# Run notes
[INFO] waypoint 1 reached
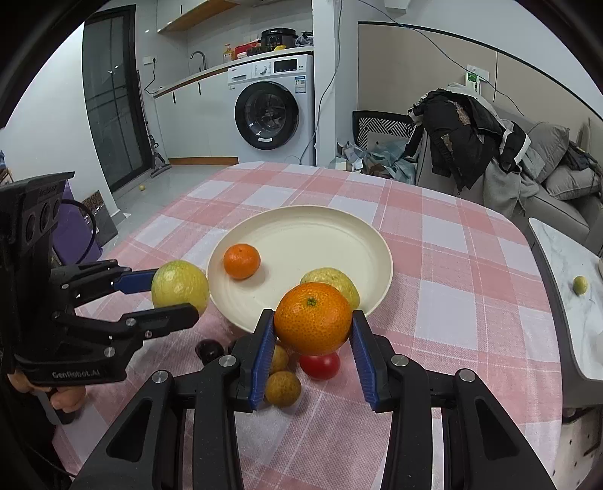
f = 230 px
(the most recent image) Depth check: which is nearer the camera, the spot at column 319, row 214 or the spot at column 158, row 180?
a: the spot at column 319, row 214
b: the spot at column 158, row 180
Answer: a
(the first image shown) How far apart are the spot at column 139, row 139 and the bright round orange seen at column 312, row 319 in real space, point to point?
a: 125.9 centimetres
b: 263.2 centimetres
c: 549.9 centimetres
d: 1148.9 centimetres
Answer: b
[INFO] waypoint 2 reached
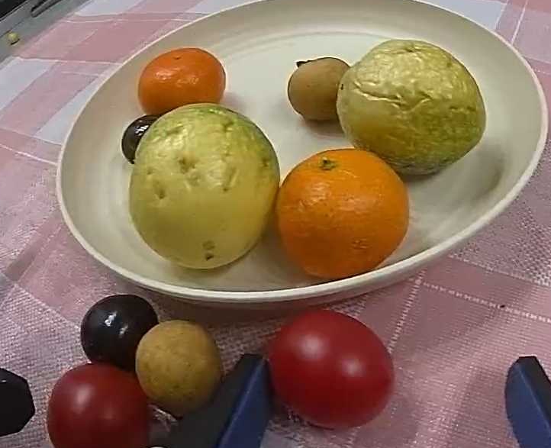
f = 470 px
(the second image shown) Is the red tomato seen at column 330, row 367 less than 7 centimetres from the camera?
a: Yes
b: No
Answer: b
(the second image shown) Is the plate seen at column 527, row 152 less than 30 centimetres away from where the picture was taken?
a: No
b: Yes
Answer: b
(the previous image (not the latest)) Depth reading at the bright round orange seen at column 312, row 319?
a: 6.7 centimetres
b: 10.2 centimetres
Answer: b
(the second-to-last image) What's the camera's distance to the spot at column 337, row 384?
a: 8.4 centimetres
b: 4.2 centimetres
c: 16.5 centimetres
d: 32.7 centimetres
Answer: c
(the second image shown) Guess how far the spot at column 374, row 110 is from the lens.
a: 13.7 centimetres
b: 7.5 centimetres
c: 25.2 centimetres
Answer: a
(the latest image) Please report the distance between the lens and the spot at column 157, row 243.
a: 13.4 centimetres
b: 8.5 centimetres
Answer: a
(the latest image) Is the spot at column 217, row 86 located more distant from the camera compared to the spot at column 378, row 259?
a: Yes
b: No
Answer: a
